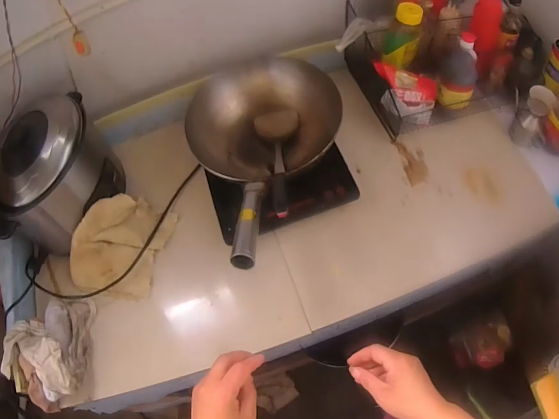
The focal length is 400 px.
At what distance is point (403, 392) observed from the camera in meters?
0.37

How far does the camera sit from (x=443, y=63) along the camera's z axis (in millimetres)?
773

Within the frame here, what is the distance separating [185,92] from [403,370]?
75.2 cm

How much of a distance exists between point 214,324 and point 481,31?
2.823 feet

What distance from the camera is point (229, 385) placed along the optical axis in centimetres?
38.3

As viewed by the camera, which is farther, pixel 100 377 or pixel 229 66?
pixel 229 66

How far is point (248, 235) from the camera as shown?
58.2cm

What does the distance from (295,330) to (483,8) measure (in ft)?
2.64

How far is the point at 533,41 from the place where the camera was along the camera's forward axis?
782mm

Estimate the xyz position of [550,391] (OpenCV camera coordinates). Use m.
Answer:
(0.438, 0.307, 0.487)

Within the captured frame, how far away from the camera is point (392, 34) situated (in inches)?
29.19

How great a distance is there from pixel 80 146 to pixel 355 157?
22.33 inches

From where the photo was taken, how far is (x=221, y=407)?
371 millimetres

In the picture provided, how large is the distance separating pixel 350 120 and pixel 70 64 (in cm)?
70.2

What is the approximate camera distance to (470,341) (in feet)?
3.12

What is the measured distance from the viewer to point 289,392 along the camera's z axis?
1208mm

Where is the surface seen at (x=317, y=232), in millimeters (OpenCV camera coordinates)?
(74, 44, 764)

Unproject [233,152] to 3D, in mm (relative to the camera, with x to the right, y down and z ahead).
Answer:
(-99, -120, 827)

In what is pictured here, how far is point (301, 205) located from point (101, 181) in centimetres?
40.3
